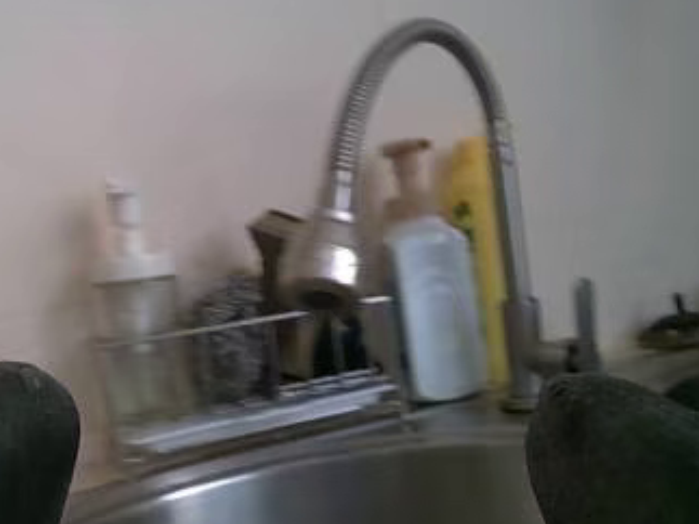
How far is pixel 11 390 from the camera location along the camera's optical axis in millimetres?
85

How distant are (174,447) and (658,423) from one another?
18.41 inches

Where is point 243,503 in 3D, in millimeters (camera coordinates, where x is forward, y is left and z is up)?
(499, 61, -139)

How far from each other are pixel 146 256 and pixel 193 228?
7.0 cm

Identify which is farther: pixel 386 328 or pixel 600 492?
pixel 386 328

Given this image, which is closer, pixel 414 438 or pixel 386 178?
pixel 414 438

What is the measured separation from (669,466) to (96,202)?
0.535m

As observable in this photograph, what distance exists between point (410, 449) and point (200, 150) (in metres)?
0.246

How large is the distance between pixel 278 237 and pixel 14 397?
47.4 cm

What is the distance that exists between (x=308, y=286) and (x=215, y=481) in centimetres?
17.4

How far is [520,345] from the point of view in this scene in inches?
22.75

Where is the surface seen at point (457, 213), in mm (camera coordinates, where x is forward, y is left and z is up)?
(651, -76, 34)

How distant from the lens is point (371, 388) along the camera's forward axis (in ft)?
1.894

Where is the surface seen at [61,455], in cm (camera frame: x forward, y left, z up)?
(9.3, 3.1, -2.1)

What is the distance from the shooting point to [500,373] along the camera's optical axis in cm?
62.5

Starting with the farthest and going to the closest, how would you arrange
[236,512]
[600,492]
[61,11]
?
[61,11]
[236,512]
[600,492]

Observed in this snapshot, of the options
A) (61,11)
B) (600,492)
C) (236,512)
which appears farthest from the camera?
(61,11)

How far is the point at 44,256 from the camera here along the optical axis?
1.833ft

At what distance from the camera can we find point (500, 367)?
62.7cm

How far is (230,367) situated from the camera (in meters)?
0.552

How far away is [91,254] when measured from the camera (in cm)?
57.0

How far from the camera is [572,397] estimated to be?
98mm
